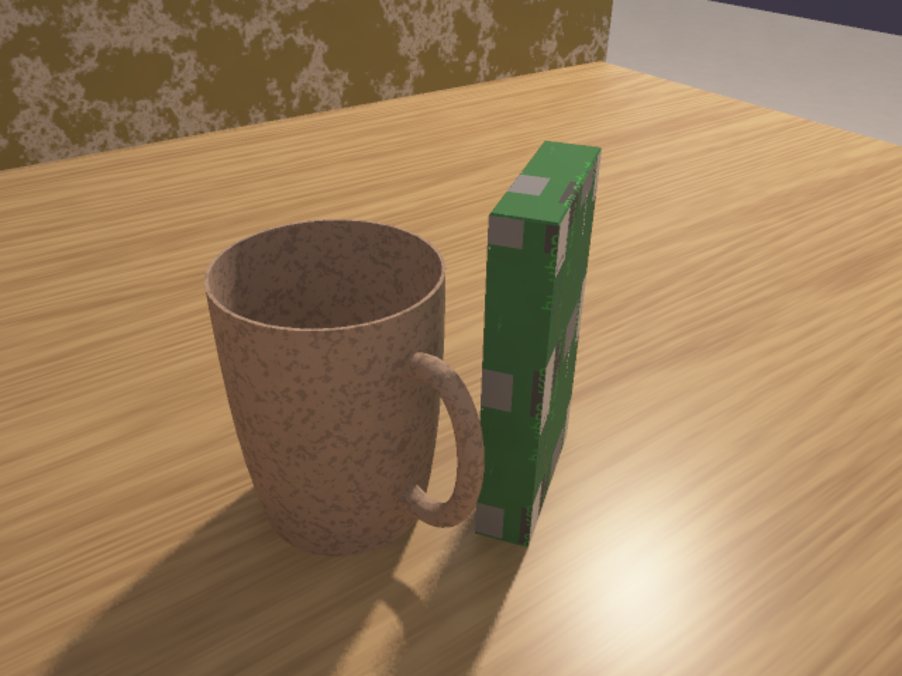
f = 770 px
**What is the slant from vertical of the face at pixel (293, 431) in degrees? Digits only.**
2

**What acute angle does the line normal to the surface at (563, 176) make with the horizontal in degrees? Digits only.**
90

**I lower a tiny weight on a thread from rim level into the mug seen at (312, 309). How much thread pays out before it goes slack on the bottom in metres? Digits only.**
0.11

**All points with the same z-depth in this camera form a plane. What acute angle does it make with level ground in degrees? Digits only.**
57

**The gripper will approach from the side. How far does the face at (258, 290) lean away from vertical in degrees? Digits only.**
1

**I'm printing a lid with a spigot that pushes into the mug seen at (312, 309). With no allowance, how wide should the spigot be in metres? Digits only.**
0.09

